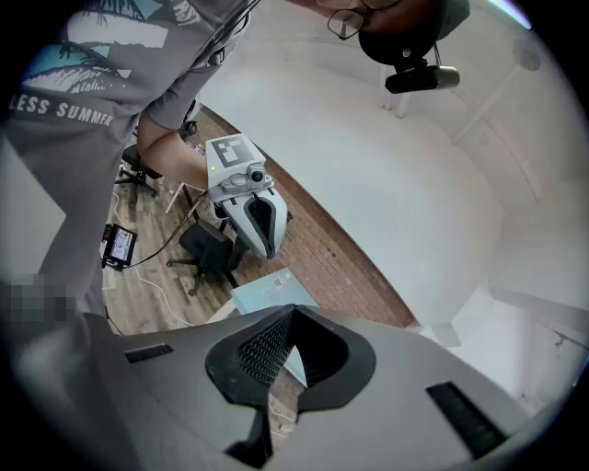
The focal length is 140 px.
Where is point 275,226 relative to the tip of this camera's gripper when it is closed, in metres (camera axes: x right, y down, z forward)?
(-0.022, -0.067, 0.092)

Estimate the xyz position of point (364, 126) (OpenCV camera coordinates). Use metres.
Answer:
(0.633, -1.011, 1.007)

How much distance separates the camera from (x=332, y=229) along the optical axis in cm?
133.1

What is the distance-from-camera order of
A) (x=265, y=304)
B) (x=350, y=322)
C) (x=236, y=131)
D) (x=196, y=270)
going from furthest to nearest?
(x=236, y=131)
(x=196, y=270)
(x=265, y=304)
(x=350, y=322)

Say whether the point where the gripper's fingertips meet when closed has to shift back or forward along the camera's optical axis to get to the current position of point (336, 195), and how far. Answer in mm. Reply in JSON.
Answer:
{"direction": "forward", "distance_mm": 1074}

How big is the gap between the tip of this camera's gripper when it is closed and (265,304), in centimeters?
78.6

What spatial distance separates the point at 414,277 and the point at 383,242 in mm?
420

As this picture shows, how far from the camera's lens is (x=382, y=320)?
113.0 cm

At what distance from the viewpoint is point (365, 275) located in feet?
3.99

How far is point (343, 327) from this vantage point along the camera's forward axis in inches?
3.02

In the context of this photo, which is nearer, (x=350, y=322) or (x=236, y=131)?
(x=350, y=322)

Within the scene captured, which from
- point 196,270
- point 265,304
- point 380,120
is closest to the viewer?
point 265,304

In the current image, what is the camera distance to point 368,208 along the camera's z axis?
1.08 metres

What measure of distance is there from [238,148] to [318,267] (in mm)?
1280

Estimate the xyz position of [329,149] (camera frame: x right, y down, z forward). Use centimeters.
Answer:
(31.1, -82.0, 117.1)

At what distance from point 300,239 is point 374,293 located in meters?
0.90

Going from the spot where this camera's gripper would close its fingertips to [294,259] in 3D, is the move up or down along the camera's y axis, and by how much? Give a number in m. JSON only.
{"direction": "down", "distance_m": 0.188}

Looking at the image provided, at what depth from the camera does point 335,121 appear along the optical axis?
1.11 m

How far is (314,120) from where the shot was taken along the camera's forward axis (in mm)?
1193

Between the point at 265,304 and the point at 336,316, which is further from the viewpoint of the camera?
the point at 265,304

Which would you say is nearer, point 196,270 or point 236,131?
point 196,270

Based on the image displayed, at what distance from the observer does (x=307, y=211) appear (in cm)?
141.5

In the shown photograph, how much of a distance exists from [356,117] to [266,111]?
113.5 cm

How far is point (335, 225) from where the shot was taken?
52.16 inches

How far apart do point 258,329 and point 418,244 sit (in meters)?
1.34

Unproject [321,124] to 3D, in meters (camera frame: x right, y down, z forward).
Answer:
(0.258, -1.125, 1.170)

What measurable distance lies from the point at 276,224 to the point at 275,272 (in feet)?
3.39
